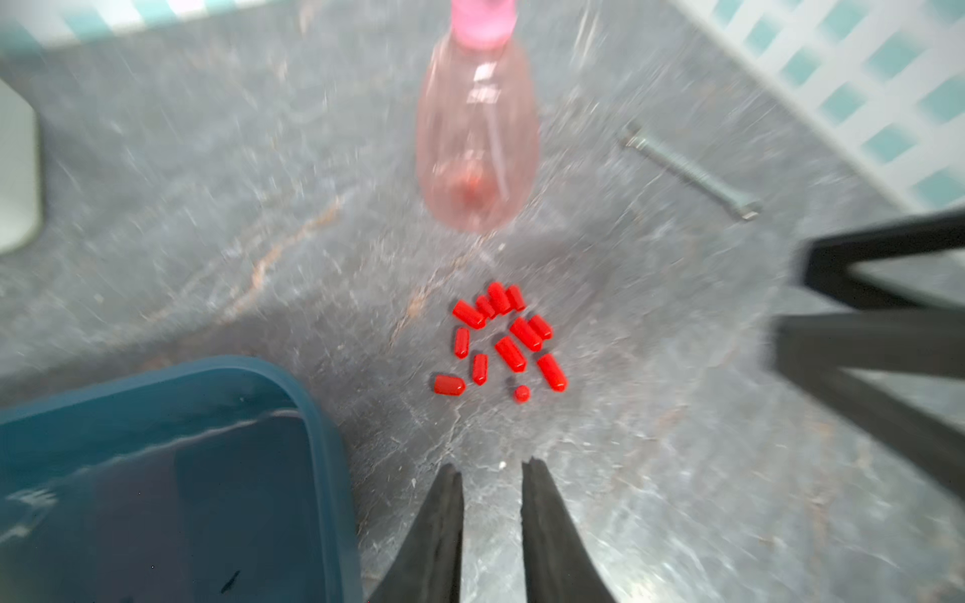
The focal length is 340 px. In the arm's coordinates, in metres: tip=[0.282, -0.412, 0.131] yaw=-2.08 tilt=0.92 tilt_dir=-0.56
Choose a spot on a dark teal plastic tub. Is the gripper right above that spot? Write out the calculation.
Dark teal plastic tub: pixel (176, 493)
Going straight down, the gripper lands at: (472, 475)
Error right in the picture ≈ -0.158 m
Error up in the picture ≈ -0.008 m
Picture right, in the arm's axes = (cos(yaw), sin(yaw)) = (cos(-2.08), sin(-2.08)) = (-0.487, -0.873)
Picture up, in the arm's axes = (-sin(yaw), cos(yaw)) = (0.873, -0.487)
Move = error right × picture right + error up × picture up = -0.158 × (-0.487, -0.873) + (-0.008) × (0.873, -0.487) = (0.070, 0.142) m
New position = tip + move = (0.282, -0.412) + (0.070, 0.142) = (0.352, -0.270) m
Distance to move = √(0.070² + 0.142²) = 0.158 m
Lined up (within 0.02 m)? 0.158 ≥ 0.02, so no
